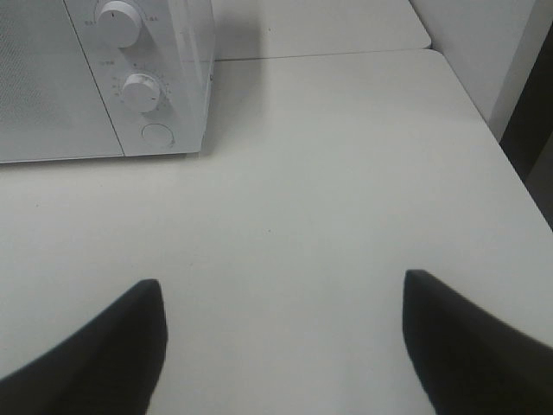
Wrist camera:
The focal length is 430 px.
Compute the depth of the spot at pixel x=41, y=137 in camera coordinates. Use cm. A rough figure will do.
49
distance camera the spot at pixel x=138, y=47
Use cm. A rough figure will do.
42
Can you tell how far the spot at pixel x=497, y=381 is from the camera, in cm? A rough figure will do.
7
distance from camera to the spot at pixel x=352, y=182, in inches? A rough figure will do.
20
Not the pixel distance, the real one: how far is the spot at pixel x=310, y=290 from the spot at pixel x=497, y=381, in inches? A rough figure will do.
13
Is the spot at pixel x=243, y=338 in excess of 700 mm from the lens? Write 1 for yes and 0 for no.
0
